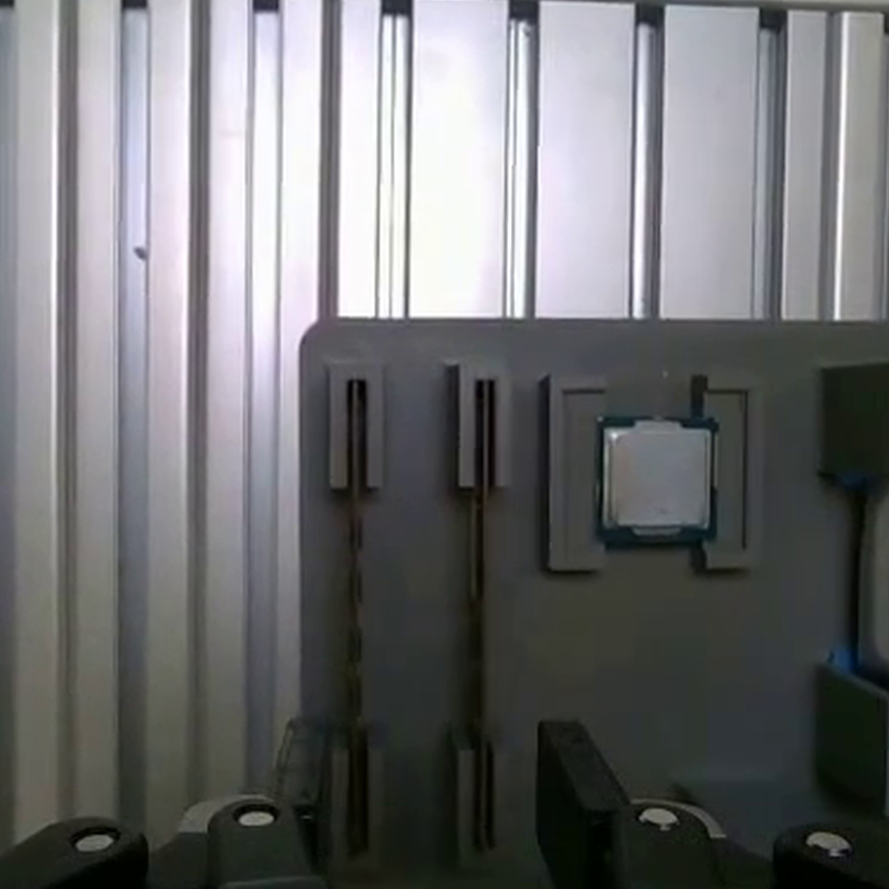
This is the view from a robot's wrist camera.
Is the width of the square silver processor chip shorter than 1 cm? True or false?
False.
To place the square silver processor chip at the horizontal centre of the image, should we move it left or right?
Left.
